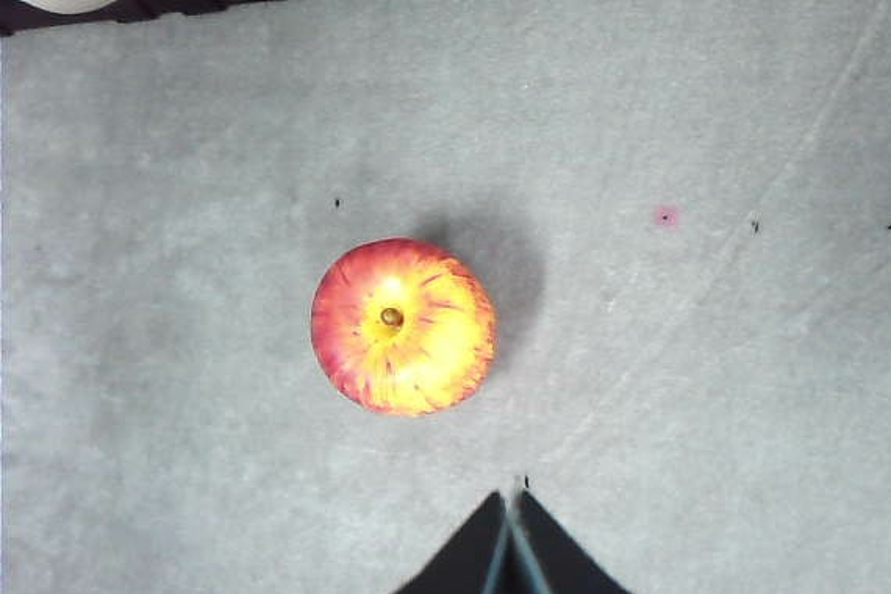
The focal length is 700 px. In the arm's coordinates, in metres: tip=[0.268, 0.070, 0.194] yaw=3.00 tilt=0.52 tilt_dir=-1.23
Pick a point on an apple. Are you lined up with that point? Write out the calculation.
Apple: at (404, 327)
Where the gripper would land: (618, 466)
Gap right in the image ≈ -0.079 m
Gap up in the image ≈ 0.056 m
Image right, in the arm's axes = (cos(yaw), sin(yaw)) = (cos(3.00), sin(3.00)) = (-0.990, 0.141)
Image up, in the arm's axes = (-sin(yaw), cos(yaw)) = (-0.141, -0.990)
Move = gap right * image right + gap up * image up = -0.079 * (-0.990, 0.141) + 0.056 * (-0.141, -0.990) = (0.070, -0.067) m
Goal = tip + move = (0.268, 0.070) + (0.070, -0.067) = (0.338, 0.003) m
Distance to move = sqrt(0.070^2 + (-0.067)^2) = 0.097 m
Lined up (within 0.02 m)? 0.097 >= 0.02, so no
